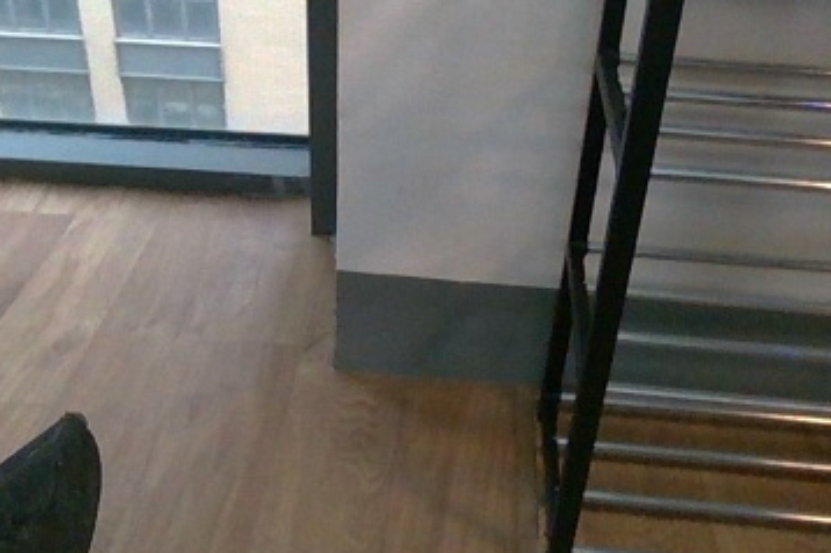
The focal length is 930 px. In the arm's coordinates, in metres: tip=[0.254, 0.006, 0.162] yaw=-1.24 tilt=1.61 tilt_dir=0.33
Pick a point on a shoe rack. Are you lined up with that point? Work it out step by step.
Shoe rack: pixel (630, 149)
Going straight down, the gripper lands: below the picture
Gap right in the picture ≈ 0.123 m
Gap up in the picture ≈ 0.369 m
Picture right, in the arm's axes = (cos(yaw), sin(yaw)) = (cos(-1.24), sin(-1.24)) = (0.325, -0.946)
Picture up, in the arm's axes = (-sin(yaw), cos(yaw)) = (0.946, 0.325)
Move = gap right * picture right + gap up * picture up = 0.123 * (0.325, -0.946) + 0.369 * (0.946, 0.325) = (0.389, 0.004) m
Goal = tip + move = (0.254, 0.006) + (0.389, 0.004) = (0.643, 0.010) m
Distance to move = sqrt(0.389^2 + 0.004^2) = 0.389 m
Lined up (within 0.02 m)? 0.389 >= 0.02, so no
